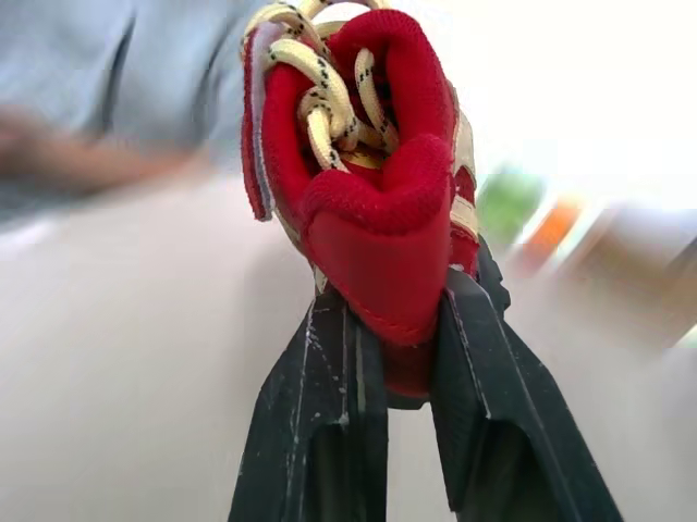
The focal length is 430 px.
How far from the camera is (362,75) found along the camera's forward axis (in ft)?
0.264

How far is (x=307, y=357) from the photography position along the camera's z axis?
0.064 m

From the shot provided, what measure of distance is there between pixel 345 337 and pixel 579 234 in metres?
0.320

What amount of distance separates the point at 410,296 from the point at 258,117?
0.147 ft

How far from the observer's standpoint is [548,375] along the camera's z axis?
2.48 inches

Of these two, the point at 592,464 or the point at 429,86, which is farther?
the point at 429,86

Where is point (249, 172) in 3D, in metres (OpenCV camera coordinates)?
(-0.020, -0.017, 0.085)

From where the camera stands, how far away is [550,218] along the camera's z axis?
340 mm

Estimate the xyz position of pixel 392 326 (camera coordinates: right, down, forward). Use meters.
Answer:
(0.007, 0.011, 0.069)

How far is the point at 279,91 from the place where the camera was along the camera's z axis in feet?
0.256

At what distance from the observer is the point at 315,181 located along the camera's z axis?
0.220ft

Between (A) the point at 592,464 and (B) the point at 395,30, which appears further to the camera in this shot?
(B) the point at 395,30

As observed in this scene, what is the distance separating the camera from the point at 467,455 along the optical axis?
0.062m

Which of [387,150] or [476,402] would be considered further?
[387,150]

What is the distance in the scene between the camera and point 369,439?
0.202 ft

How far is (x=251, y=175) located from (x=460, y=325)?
0.049 meters

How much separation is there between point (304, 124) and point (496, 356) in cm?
5.2

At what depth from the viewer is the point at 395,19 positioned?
0.076 meters

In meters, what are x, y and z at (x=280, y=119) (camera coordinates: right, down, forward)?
(-0.013, -0.025, 0.077)

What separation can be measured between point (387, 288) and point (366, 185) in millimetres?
16

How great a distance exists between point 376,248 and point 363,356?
0.017m
